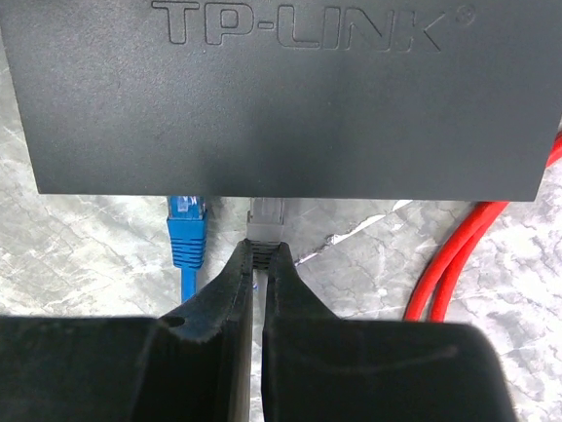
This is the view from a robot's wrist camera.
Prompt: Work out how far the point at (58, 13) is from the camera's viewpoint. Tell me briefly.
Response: Around 3.8 in.

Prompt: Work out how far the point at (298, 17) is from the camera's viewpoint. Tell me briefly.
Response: Around 3.9 in.

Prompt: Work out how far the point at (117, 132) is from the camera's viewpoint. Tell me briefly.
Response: Around 4.3 in.

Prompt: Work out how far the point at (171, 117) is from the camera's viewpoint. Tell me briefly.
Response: Around 4.3 in.

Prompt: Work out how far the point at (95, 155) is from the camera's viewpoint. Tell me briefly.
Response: Around 4.4 in.

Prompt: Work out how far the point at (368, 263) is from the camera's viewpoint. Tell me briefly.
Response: Around 6.4 in.

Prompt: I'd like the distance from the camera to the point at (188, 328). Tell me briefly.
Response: Roughly 2.7 in.

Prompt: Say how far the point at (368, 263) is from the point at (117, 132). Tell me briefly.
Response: That's roughly 4.3 in.

